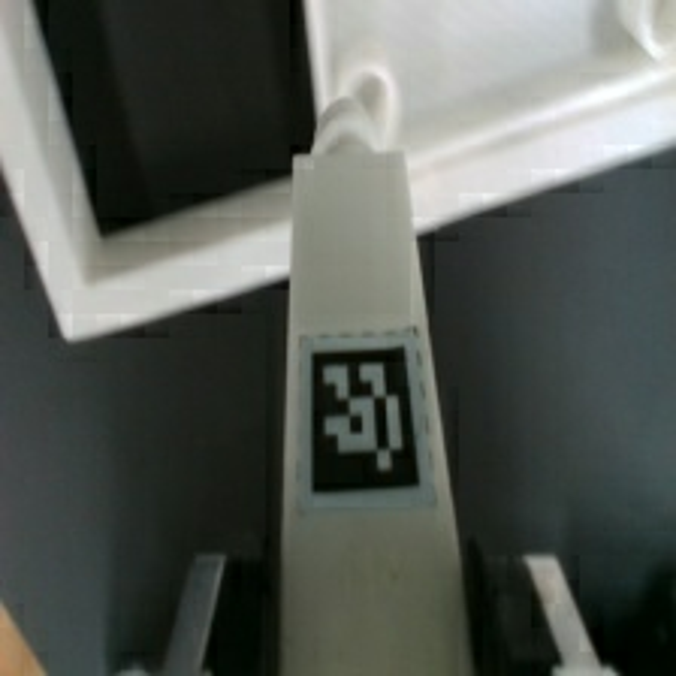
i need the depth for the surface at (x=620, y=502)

That's 44.2 centimetres.

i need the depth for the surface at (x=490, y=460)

That's 40.4 centimetres.

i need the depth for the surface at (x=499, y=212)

That's 31.7 centimetres.

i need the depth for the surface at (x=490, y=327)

That's 35.3 centimetres.

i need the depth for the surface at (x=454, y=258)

That's 32.8 centimetres.

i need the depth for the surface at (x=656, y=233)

That's 33.7 centimetres.

